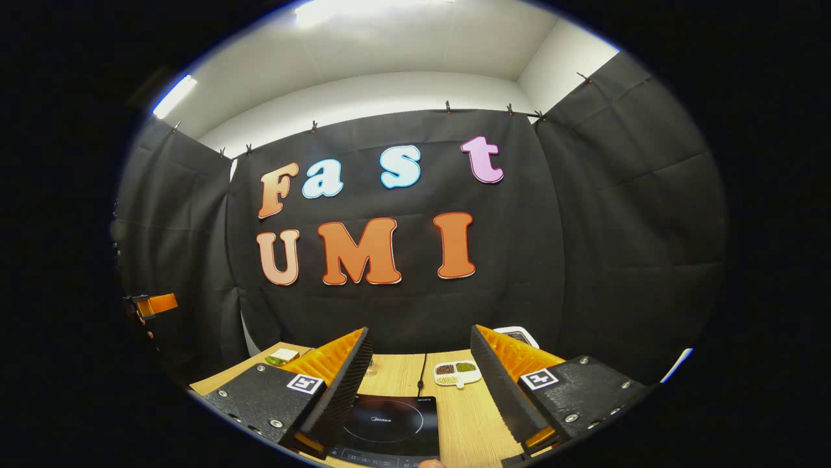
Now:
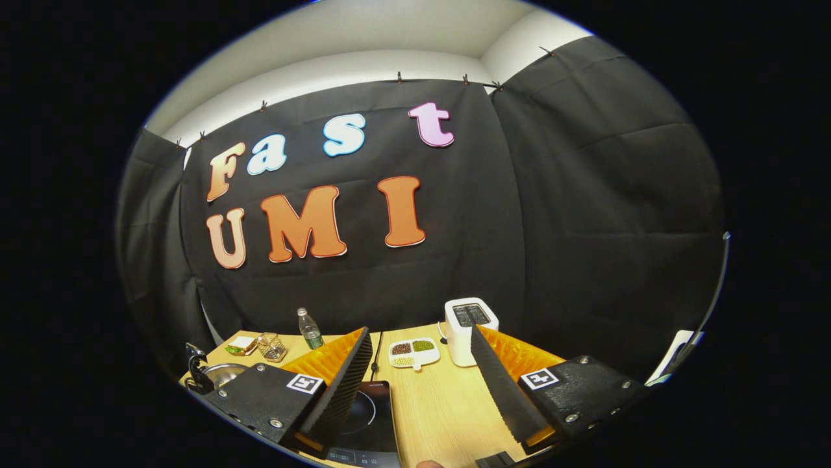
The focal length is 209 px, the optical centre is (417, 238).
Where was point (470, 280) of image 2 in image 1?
[514, 310]
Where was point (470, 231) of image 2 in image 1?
[516, 265]
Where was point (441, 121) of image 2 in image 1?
[491, 156]
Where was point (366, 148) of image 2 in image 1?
[422, 182]
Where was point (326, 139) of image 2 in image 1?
[383, 170]
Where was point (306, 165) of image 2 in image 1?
[364, 194]
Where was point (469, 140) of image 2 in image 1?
[517, 176]
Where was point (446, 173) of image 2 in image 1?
[496, 209]
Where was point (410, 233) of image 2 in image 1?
[461, 266]
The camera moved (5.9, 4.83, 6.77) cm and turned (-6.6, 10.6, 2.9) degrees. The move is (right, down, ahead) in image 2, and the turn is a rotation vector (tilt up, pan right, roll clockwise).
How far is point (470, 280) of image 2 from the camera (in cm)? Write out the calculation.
Same point in image 1: (514, 310)
Lens distortion: too large to triangulate
Estimated depth ~ 87.3 cm
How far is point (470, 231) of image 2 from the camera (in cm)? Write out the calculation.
Same point in image 1: (516, 265)
Lens distortion: too large to triangulate
Estimated depth ~ 87.0 cm
